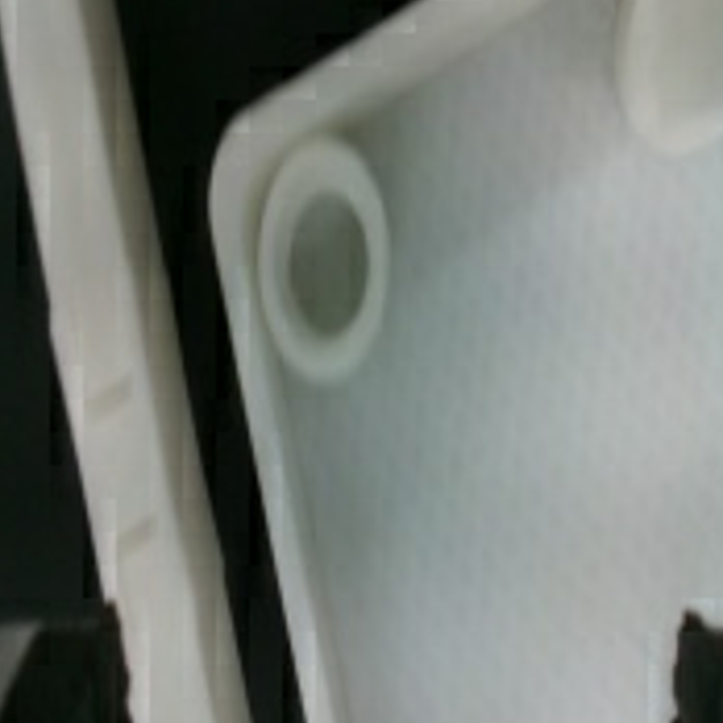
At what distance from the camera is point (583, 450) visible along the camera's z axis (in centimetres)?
19.0

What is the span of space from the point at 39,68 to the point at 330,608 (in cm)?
11.2

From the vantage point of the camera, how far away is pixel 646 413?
18.9 centimetres

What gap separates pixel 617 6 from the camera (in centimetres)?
18.6

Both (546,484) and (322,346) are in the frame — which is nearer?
(322,346)

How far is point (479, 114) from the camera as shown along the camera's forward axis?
7.40 inches

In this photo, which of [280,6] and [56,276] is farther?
[280,6]

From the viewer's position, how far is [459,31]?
0.18 m

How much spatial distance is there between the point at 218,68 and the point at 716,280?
147 mm

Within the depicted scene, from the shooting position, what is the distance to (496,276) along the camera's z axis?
0.19 metres

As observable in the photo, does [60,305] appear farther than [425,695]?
No

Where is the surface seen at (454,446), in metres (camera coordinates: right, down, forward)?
(0.027, 0.014, 0.190)

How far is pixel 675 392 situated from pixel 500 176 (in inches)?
2.38

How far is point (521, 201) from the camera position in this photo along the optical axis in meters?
0.19

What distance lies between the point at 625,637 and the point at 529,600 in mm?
28

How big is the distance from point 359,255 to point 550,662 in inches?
3.38

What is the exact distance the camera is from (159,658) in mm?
166

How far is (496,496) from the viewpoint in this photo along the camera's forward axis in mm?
191

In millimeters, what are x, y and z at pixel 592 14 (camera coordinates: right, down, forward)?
(66, -56, 187)

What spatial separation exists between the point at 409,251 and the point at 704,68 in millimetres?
79

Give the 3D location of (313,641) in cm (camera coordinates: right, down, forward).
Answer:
(-1.2, 3.9, 16.5)
